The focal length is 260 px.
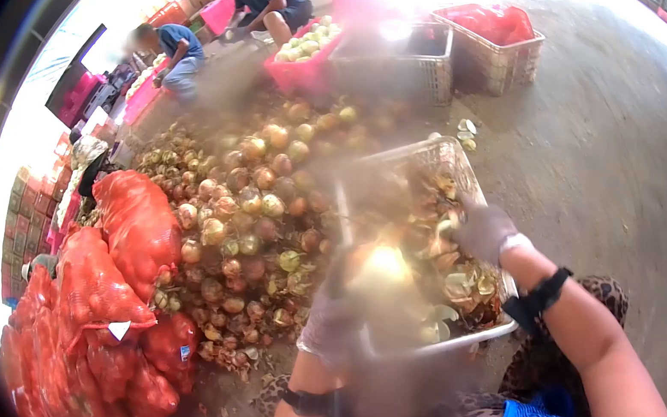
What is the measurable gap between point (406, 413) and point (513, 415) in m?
1.168

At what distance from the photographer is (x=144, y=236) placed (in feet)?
2.554

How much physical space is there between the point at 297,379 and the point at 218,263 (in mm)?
643

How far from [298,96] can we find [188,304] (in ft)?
3.448

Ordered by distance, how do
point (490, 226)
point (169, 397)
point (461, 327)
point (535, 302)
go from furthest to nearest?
1. point (169, 397)
2. point (461, 327)
3. point (490, 226)
4. point (535, 302)

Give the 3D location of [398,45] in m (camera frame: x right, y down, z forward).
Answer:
(0.267, -0.771, 1.034)

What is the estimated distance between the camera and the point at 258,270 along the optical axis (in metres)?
0.864

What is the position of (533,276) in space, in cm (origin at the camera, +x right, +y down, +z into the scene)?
(25.0, 8.3, 25.4)

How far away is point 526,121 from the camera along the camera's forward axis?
0.873 m

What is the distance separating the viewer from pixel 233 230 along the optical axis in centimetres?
82.7

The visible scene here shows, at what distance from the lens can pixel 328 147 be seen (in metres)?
0.956

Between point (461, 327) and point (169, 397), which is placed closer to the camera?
point (461, 327)

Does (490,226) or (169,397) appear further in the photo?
(169,397)

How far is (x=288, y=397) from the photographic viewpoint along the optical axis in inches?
11.50

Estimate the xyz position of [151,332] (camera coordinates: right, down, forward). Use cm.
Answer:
(-73.6, 44.7, 75.9)

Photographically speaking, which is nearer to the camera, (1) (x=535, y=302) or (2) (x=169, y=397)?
(1) (x=535, y=302)

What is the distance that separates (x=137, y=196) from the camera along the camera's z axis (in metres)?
0.922

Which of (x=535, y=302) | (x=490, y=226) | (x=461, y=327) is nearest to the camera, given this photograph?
(x=535, y=302)

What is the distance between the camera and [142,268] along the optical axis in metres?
0.732

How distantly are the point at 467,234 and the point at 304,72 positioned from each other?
3.690 ft

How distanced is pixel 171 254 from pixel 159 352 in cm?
42.4

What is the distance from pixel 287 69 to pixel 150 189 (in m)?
0.862

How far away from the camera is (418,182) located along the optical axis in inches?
27.22
